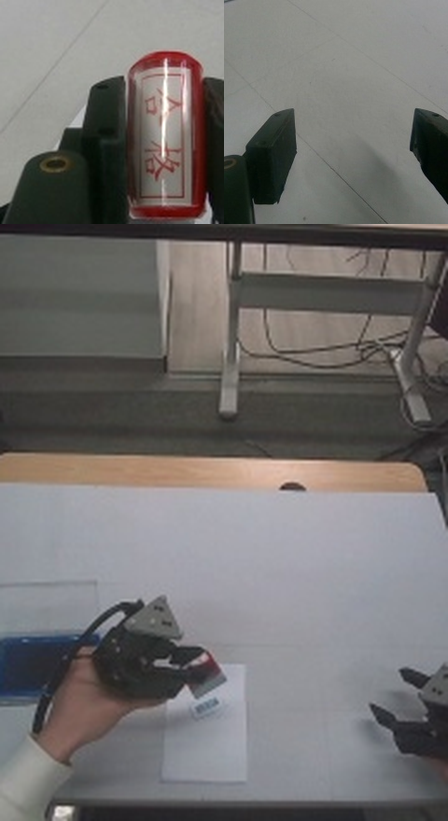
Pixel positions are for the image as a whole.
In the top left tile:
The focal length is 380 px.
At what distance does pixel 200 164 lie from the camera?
0.334ft

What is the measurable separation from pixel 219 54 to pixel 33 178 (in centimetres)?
19.8

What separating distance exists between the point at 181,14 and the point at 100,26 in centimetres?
5.7

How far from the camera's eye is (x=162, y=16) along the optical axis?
0.258 meters

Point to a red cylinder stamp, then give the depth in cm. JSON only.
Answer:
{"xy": [164, 145], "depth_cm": 10.2}

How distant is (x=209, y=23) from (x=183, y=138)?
17.8 cm

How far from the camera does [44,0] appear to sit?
0.255m

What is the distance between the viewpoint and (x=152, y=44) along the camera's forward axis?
245 millimetres

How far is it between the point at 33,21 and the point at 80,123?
0.259 ft

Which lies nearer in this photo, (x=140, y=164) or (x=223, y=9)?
(x=140, y=164)

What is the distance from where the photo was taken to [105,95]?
0.106 meters

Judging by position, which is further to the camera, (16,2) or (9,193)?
(16,2)

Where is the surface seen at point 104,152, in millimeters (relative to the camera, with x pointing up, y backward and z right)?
(-9, -84, -2)

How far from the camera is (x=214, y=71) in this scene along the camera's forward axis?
239mm

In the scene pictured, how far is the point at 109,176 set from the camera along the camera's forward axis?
0.279 feet

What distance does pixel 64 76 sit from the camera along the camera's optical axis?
8.95 inches

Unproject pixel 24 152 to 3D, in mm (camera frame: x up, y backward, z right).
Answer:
(-22, -202, -46)

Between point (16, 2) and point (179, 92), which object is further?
point (16, 2)
